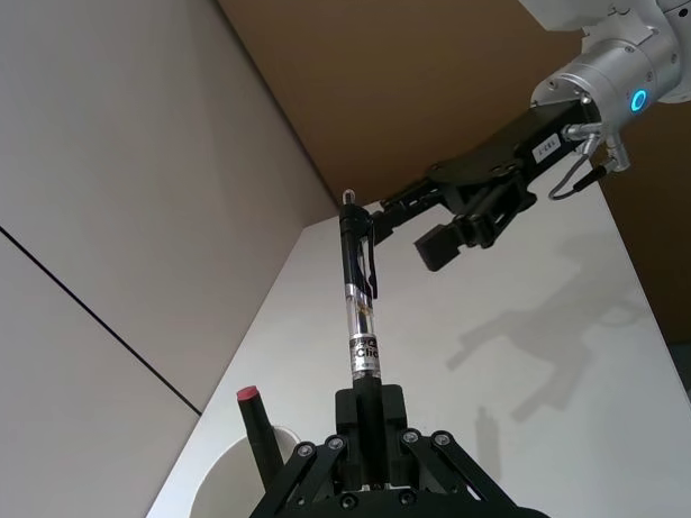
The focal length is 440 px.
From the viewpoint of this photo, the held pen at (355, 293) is 18.5 centimetres away.
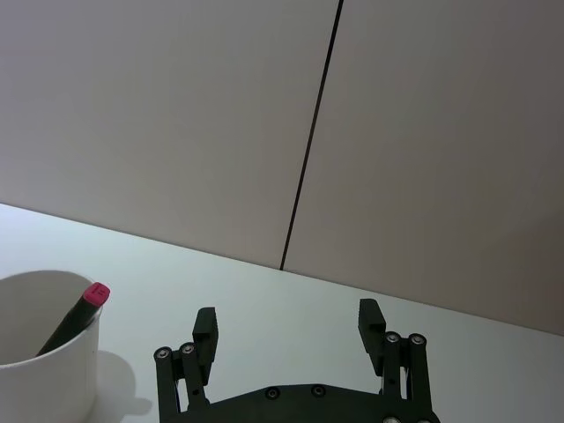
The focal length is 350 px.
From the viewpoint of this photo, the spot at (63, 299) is 26.7 centimetres away.
